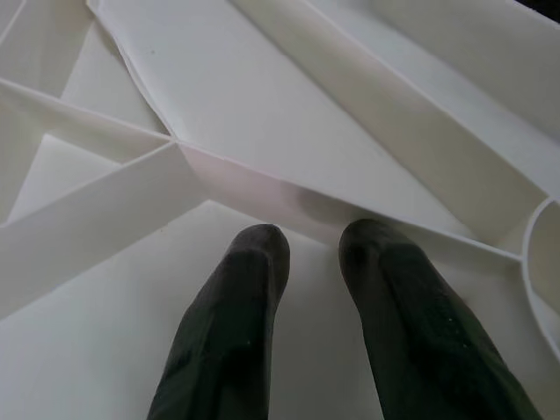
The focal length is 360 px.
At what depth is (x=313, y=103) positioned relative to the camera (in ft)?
0.491

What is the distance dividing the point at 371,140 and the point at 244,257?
0.087m

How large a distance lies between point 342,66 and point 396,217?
7.1cm

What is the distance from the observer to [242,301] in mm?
64

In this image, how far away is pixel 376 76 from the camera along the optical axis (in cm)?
13.3

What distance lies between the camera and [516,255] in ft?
0.308

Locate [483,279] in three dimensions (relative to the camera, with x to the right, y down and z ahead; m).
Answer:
(0.052, 0.018, 0.090)

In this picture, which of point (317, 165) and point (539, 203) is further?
point (317, 165)

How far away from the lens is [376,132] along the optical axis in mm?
138

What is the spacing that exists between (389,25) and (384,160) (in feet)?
0.209

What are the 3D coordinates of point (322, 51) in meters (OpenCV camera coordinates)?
(0.017, -0.065, 0.145)

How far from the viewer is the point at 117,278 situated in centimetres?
12.0

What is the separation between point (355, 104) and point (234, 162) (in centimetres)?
6.3

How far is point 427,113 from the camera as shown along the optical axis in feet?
0.390

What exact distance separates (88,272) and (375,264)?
0.334ft

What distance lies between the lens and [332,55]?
0.465 feet

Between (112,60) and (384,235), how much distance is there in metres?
0.150

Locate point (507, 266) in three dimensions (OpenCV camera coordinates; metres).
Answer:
(0.058, 0.014, 0.090)

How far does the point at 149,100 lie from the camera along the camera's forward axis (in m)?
0.142

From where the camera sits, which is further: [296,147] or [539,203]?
[296,147]

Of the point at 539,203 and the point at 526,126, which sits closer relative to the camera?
the point at 539,203
